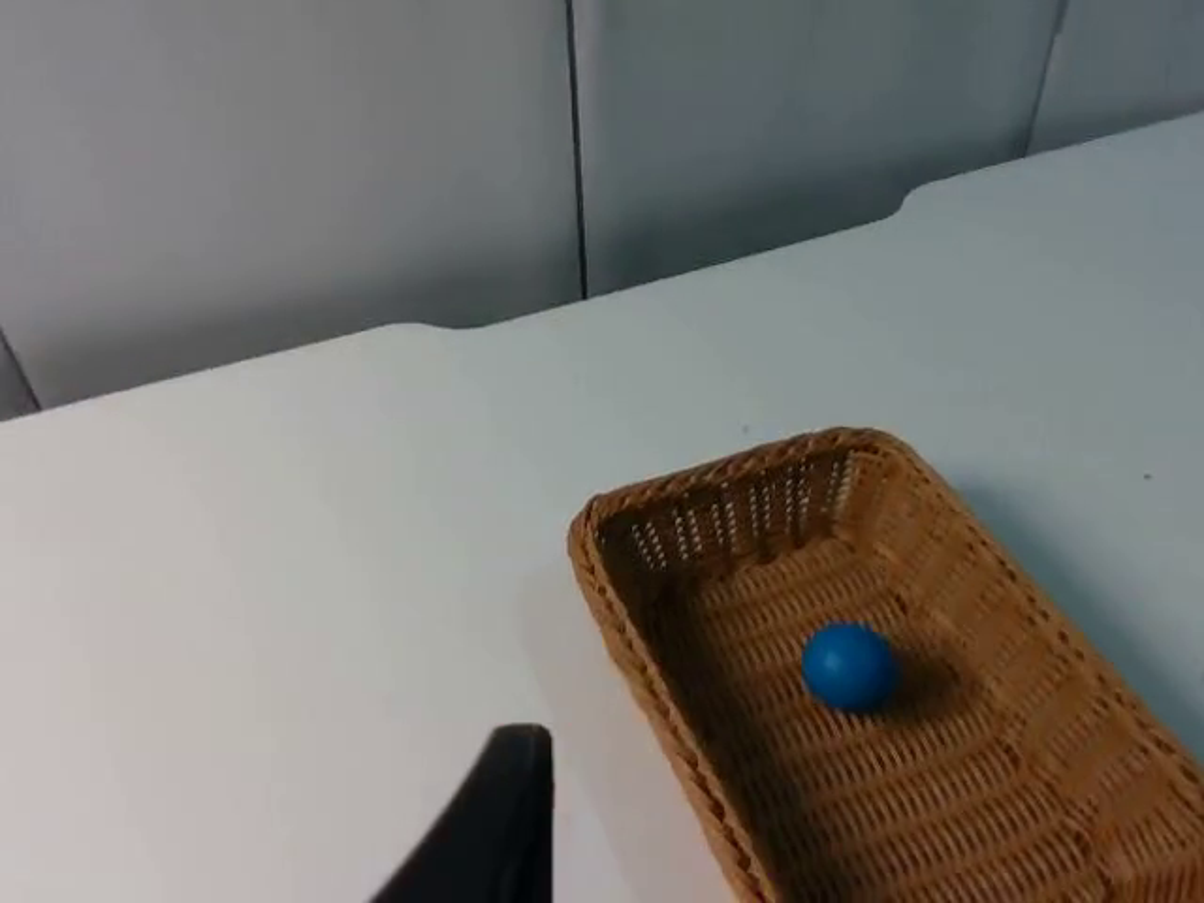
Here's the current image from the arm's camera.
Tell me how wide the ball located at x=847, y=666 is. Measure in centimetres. about 4.6 centimetres
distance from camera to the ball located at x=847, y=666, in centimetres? about 53.8 centimetres
